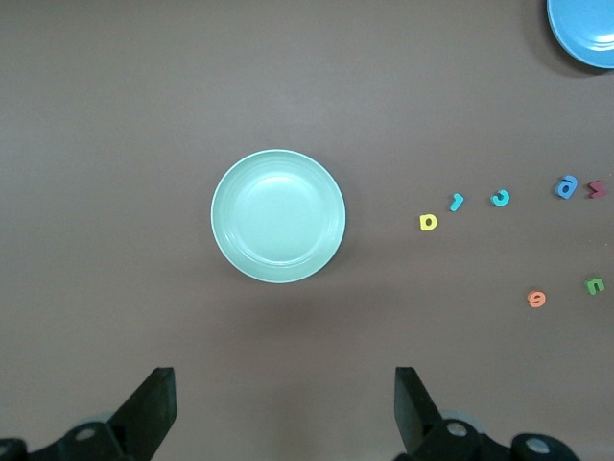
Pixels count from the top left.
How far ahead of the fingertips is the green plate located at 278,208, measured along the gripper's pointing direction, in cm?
40.6 centimeters
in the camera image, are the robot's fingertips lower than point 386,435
no
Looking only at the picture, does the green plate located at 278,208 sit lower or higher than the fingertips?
higher
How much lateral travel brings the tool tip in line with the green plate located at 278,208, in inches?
left by 1.5 inches
